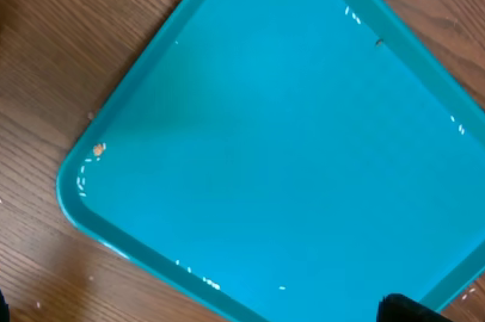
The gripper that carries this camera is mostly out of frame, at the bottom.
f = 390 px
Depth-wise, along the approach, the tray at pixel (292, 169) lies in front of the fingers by 25.2 centimetres.
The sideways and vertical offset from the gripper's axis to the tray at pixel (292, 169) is 9.0 centimetres right and 8.4 centimetres down.
